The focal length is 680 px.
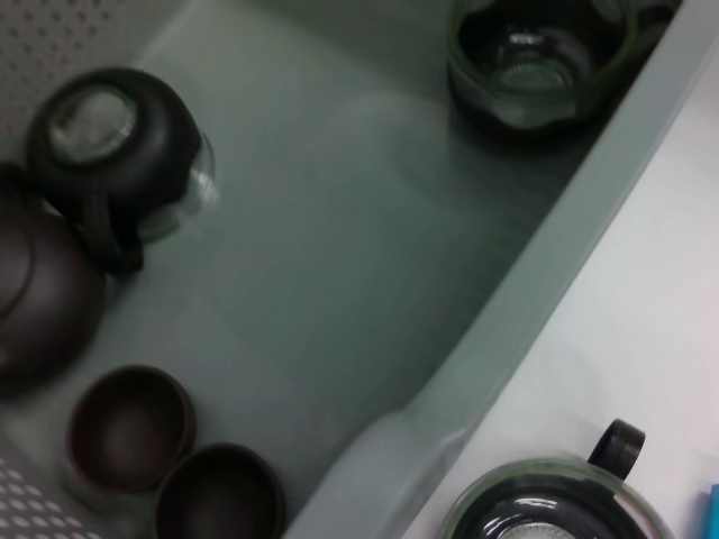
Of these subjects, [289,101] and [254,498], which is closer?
[254,498]

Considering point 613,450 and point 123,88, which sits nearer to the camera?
point 613,450

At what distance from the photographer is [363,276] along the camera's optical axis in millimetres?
303

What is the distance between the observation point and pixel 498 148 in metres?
0.318

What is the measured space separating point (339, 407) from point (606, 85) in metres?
0.171

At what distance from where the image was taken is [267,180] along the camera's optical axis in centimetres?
32.8

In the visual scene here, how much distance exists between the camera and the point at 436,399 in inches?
4.78

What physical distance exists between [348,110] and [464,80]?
2.64 inches

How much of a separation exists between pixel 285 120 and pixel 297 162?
0.082ft

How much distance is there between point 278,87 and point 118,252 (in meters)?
0.122

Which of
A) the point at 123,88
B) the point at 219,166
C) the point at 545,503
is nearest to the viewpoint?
the point at 545,503

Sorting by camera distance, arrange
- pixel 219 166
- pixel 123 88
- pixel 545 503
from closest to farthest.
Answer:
pixel 545 503 → pixel 123 88 → pixel 219 166

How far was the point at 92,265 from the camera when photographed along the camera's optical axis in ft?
0.942

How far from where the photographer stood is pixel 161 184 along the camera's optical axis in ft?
0.964

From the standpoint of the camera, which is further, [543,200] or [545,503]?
[543,200]

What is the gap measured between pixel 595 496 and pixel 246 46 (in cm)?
26.9

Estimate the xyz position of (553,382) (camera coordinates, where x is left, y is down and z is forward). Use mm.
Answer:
(-81, 44, 278)

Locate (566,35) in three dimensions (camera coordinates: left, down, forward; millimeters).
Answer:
(-96, -107, 309)

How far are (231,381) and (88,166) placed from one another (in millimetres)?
106

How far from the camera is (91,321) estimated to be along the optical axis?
29.4 cm

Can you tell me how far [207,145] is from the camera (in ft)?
1.085

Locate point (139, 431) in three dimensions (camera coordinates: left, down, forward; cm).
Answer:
(8.5, 6.3, 27.5)

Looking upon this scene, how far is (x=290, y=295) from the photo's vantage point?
30.4 centimetres
